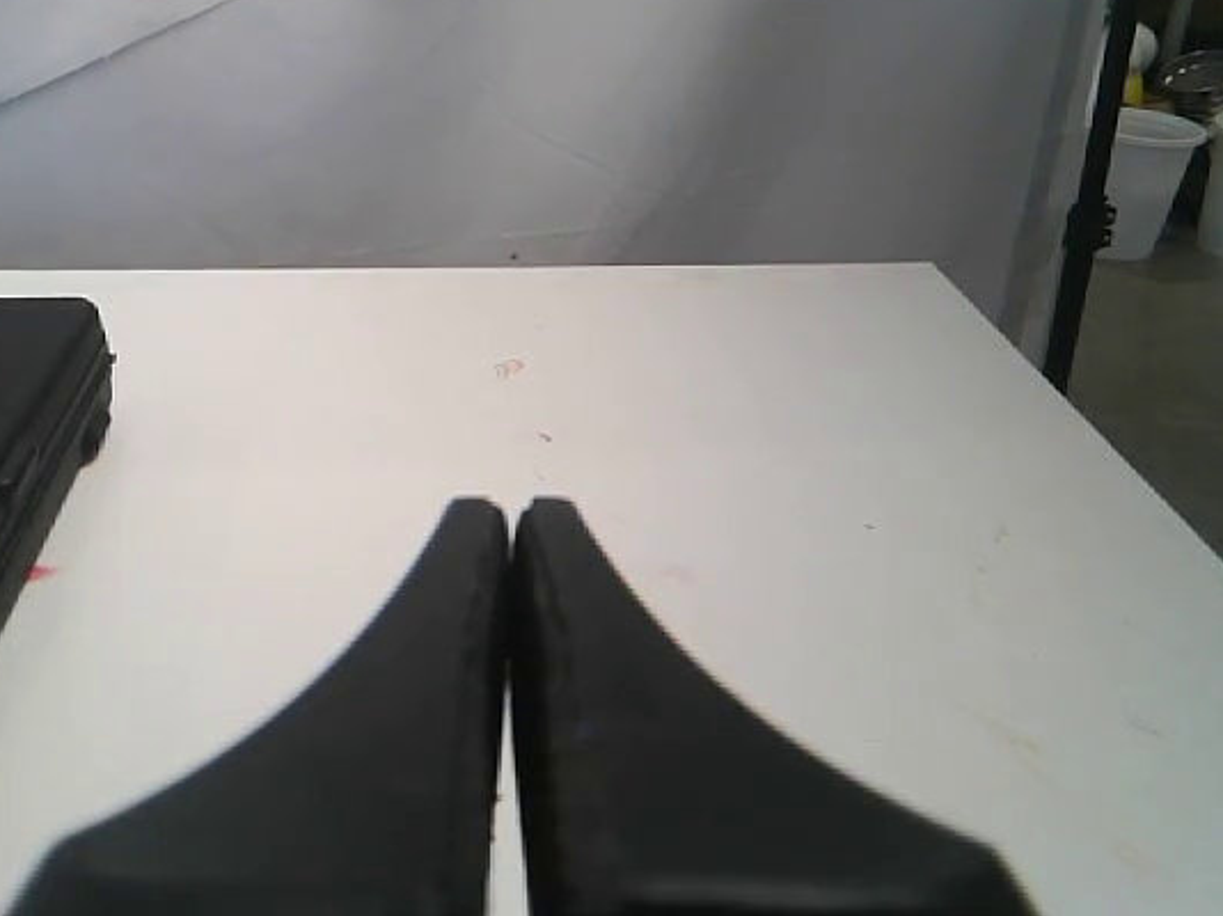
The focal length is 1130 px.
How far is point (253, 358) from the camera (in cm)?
59.9
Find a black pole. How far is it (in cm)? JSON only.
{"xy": [1089, 220], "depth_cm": 96.3}
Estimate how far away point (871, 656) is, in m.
0.407
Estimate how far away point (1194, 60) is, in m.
3.251
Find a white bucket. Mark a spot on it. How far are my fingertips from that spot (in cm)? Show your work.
Where the fingertips would meet: pixel (509, 639), depth ≈ 12.0 cm
White bucket: pixel (1155, 145), depth ≈ 257.4 cm
Ahead = object depth − fingertip depth = 257.4 − 12.0 = 245.4 cm
Right of the fingertips ≈ 149.0 cm
Down from the fingertips ≈ -43.3 cm
Total distance = √(ahead² + right² + down²) = √(245.4² + 149.0² + (-43.3)²) = 290.3 cm
